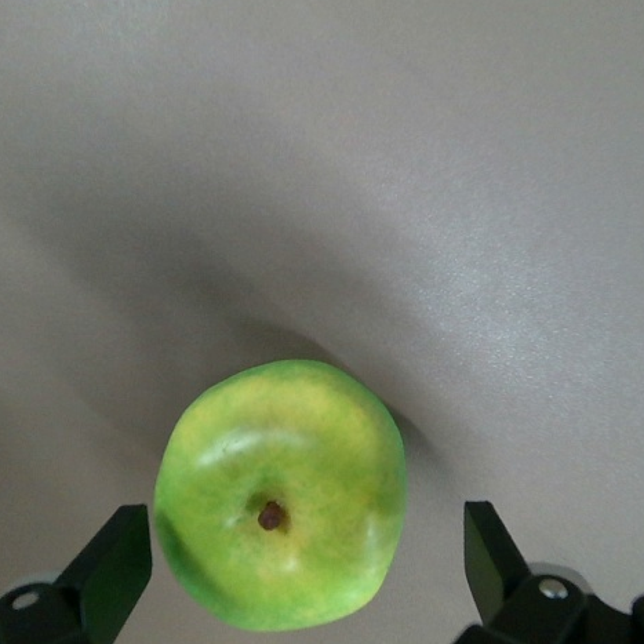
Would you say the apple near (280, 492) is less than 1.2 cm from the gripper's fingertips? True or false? false
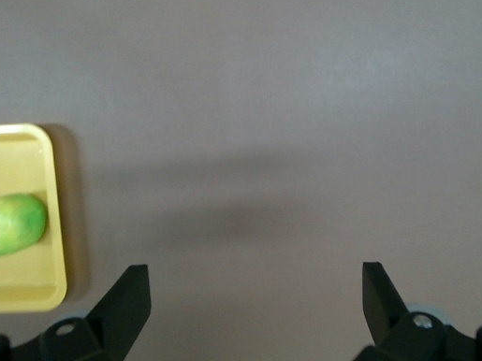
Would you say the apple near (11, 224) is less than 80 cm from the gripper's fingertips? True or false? true
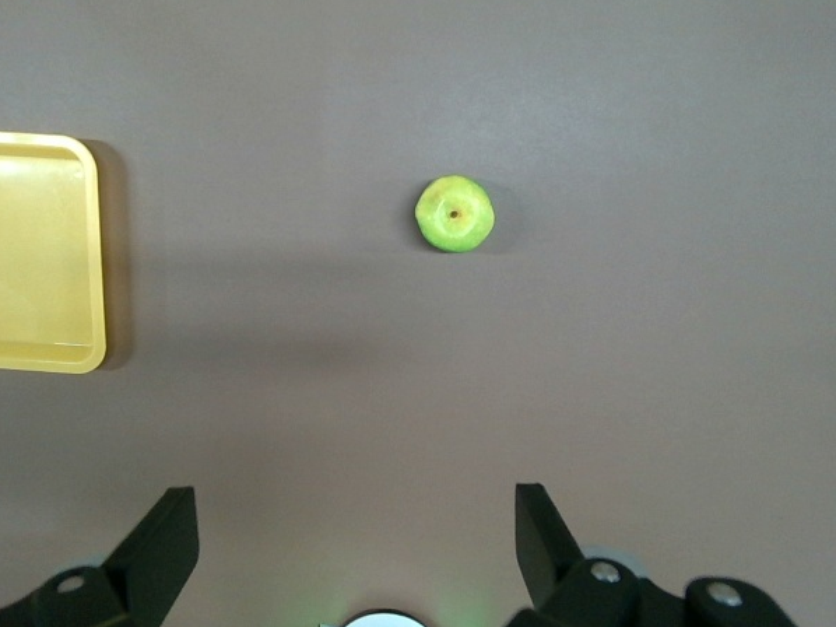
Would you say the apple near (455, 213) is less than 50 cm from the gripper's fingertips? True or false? true
